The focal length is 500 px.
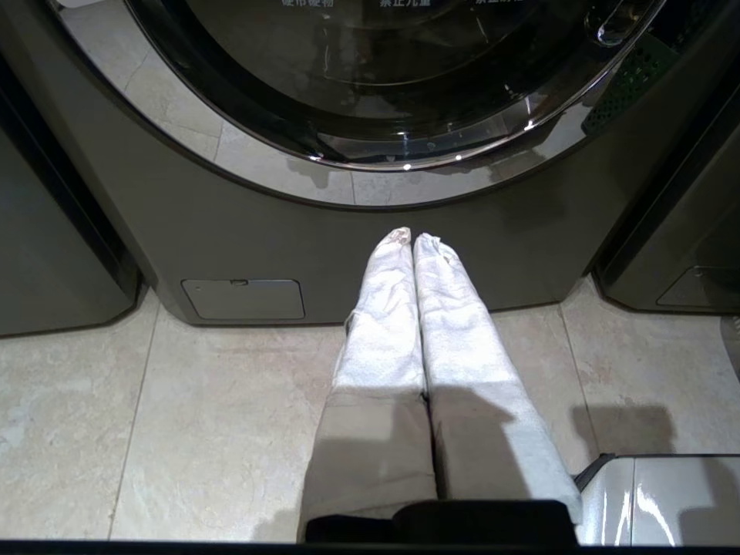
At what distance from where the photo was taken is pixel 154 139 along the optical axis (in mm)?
475

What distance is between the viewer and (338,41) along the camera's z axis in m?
0.42

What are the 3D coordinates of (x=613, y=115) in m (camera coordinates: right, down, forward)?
(0.239, -0.160, 0.498)

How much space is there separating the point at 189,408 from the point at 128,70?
496 mm

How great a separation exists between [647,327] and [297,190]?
2.083 feet

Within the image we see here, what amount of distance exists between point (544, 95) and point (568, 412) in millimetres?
483

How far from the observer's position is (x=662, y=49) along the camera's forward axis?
17.35 inches

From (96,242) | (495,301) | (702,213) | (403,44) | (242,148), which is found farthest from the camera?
(495,301)

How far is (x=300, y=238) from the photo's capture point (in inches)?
24.07

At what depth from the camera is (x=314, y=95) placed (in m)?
0.46

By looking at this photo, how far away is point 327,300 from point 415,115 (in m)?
0.33

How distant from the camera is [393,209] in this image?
57.4 centimetres

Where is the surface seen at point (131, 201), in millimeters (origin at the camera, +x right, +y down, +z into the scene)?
(-261, -84, 552)

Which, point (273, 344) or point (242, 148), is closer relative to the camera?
point (242, 148)

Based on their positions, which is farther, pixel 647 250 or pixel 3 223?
pixel 647 250

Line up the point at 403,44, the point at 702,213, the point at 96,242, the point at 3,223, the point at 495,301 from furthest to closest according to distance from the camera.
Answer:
the point at 495,301 > the point at 96,242 > the point at 702,213 > the point at 3,223 > the point at 403,44

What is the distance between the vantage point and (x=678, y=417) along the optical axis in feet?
2.46

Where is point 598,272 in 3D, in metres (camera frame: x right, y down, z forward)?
(0.384, -0.009, 0.852)

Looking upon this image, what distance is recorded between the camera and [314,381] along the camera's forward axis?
0.77m

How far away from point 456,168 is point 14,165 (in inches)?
18.48

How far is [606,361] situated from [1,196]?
846 millimetres

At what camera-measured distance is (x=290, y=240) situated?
2.013 ft

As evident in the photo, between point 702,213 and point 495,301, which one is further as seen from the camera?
point 495,301
